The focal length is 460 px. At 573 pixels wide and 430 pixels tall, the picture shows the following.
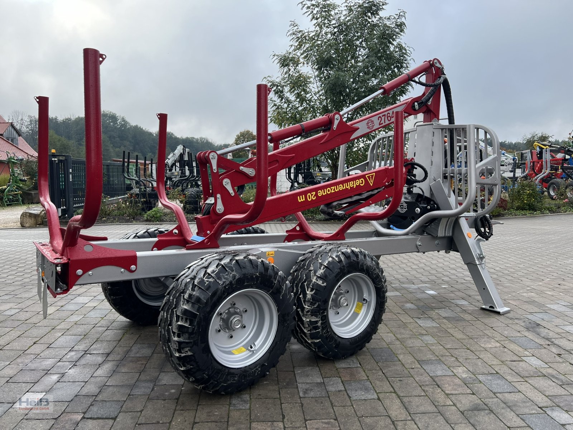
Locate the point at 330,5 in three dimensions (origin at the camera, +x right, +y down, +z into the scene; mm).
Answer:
(1287, -6149, 13633)

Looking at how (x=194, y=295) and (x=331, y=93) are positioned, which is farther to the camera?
(x=331, y=93)

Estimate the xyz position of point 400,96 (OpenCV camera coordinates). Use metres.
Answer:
(3.33, -3.44, 13.57)

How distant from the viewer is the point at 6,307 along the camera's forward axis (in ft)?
16.5

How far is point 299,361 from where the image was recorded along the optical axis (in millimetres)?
3742

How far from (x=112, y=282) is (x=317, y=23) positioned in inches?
466

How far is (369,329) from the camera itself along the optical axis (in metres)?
3.84

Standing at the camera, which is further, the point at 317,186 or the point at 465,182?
the point at 465,182

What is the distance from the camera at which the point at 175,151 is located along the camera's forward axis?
17094 millimetres

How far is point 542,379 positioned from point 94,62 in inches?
144

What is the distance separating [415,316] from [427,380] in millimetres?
1545

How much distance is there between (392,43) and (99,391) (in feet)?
41.7

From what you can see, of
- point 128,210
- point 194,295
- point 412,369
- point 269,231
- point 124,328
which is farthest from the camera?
point 128,210

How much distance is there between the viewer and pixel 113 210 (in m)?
14.4

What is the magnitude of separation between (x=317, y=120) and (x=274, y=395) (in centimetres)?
262

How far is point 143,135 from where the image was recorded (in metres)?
7.71

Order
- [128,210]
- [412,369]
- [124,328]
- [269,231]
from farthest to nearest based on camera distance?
[128,210], [269,231], [124,328], [412,369]

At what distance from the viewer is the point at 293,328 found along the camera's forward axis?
340 cm

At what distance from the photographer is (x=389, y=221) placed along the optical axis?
227 inches

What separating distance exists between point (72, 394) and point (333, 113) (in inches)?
128

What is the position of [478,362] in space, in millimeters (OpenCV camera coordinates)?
(1529, 1172, 3705)

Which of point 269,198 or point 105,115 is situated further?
point 105,115

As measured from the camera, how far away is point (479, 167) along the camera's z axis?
4.88 meters
